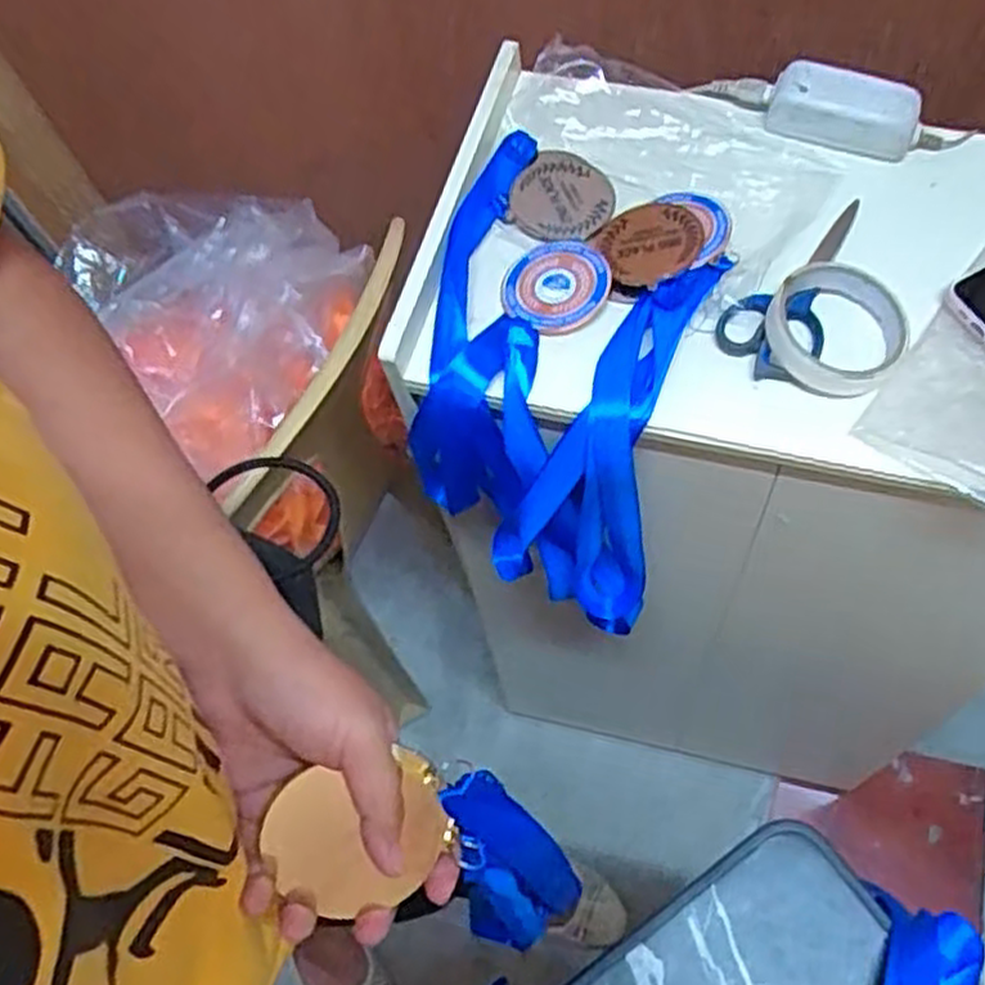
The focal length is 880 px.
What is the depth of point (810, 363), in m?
0.545
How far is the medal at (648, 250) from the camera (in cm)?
60.1
